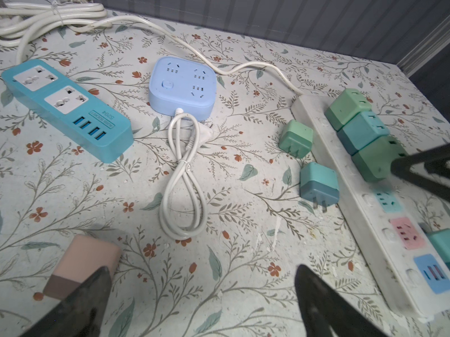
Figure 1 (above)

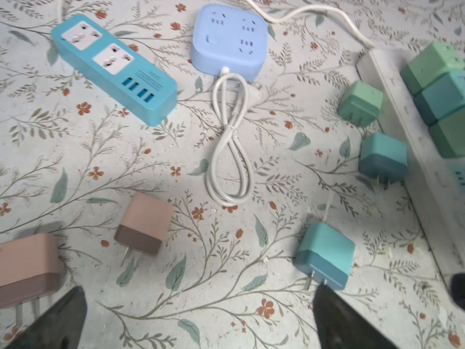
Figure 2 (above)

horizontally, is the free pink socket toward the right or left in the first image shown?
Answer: right
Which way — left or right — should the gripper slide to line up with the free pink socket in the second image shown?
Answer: left
